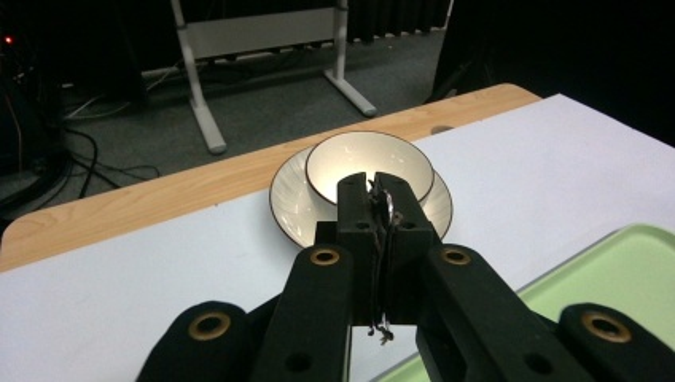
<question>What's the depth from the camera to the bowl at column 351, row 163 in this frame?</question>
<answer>35.0 centimeters</answer>
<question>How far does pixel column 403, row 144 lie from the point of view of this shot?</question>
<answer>33.8 centimeters</answer>
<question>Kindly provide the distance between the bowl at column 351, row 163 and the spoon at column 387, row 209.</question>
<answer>26.1 centimeters</answer>
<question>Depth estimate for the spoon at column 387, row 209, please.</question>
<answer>9.1 centimeters</answer>
